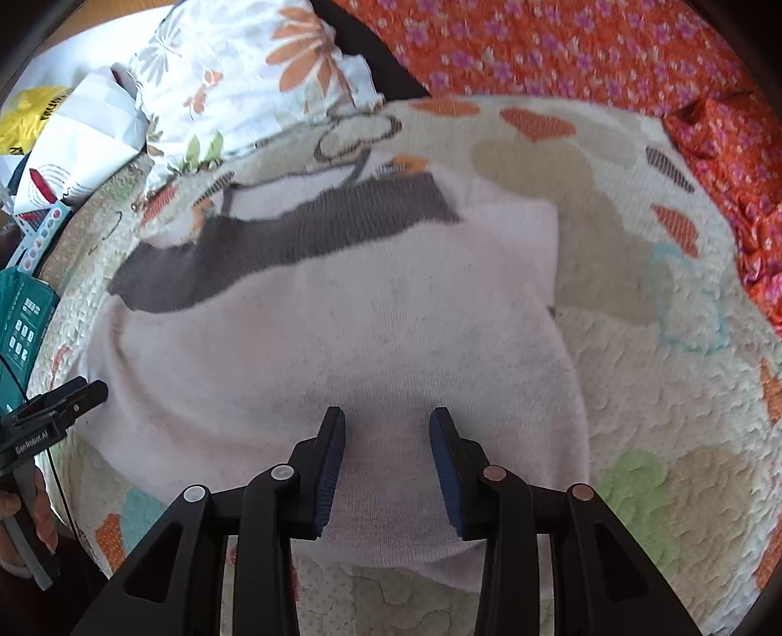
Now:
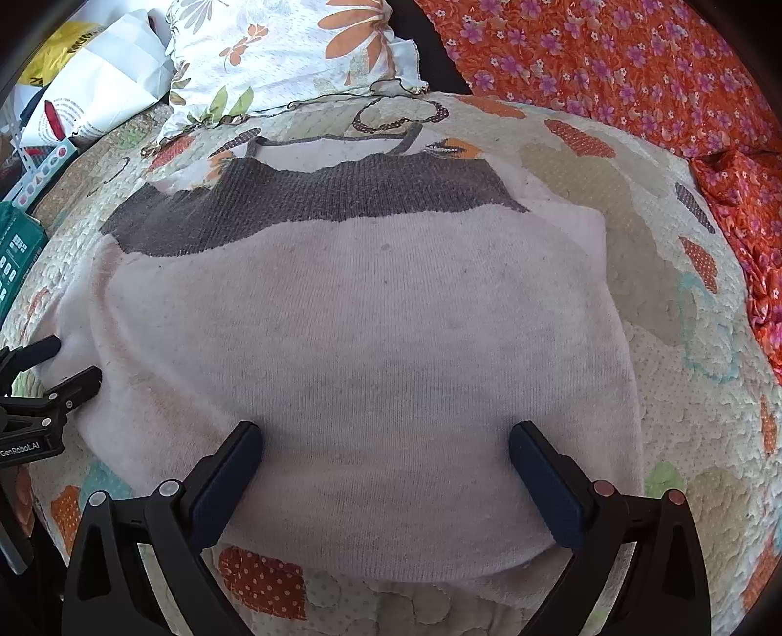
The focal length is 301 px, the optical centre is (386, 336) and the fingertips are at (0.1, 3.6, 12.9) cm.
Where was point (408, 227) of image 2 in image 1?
[350, 259]
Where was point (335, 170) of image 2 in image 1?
[292, 214]
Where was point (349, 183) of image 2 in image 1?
[303, 226]
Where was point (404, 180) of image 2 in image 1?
[349, 214]
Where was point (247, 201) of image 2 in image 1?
[223, 256]
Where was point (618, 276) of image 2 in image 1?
[575, 263]
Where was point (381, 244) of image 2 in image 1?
[328, 280]
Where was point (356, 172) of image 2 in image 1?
[309, 213]
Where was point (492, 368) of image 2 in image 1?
[423, 372]
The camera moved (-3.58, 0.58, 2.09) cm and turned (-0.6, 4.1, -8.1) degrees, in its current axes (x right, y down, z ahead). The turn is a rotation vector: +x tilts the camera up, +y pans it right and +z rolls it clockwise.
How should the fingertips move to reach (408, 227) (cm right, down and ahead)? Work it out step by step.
Same point in image 1: (350, 259)
Lens distortion: small
Without the rotation = (350, 259) rotated by (0.6, -4.1, 8.1) degrees = (340, 249)
Parallax in x = 340 - 408 = -68 px
Pixels from centre = 340 - 386 = -46 px
Depth = (focal length × move right - pixels from centre × move ahead) / parallax = (301 × (-3.58) - (-46) × 2.09) / (-68) = (-1077.58 - (-96.14)) / (-68) = -981.44 / (-68) = 14.4 cm
Right of the camera ≈ 1.1 cm
Down from the camera ≈ -5.5 cm
Offset = (right, down, depth) - fingertips = (1.1, -5.5, 14.4) - (0.1, 3.6, 12.9) = (1.0, -9.1, 1.5) cm
If I closed now, would that point be between the fingertips? no
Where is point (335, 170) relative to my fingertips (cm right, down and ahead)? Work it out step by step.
Same point in image 1: (292, 214)
Lens distortion: large, but it has little effect on this depth
Without the rotation = (292, 214) rotated by (0.6, -4.1, 8.1) degrees = (286, 193)
Parallax in x = 286 - 335 = -49 px
Pixels from centre = 286 - 386 = -100 px
Depth = (focal length × move right - pixels from centre × move ahead) / parallax = (301 × (-3.58) - (-100) × 2.09) / (-49) = (-1077.58 - (-209)) / (-49) = -868.58 / (-49) = 17.7 cm
Right of the camera ≈ -3.5 cm
Down from the camera ≈ -11.0 cm
Offset = (right, down, depth) - fingertips = (-3.5, -11.0, 17.7) - (0.1, 3.6, 12.9) = (-3.6, -14.6, 4.8) cm
If I closed now, would that point be between the fingertips? no
